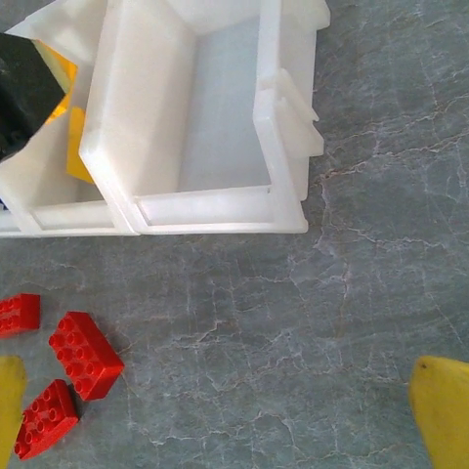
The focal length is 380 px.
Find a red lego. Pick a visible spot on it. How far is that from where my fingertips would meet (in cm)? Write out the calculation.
Where the fingertips would meet: at (218, 374), depth ≈ 9.3 cm
Red lego: at (92, 365), depth ≈ 26.8 cm
Ahead = object depth − fingertip depth = 26.8 − 9.3 = 17.5 cm
Right of the fingertips ≈ -8.8 cm
Down from the fingertips ≈ 6.0 cm
Straight-line distance = √(ahead² + right² + down²) = √(17.5² + (-8.8)² + 6.0²) = 20.5 cm
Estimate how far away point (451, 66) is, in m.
0.203
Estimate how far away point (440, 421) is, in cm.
8.3
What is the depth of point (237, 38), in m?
0.288
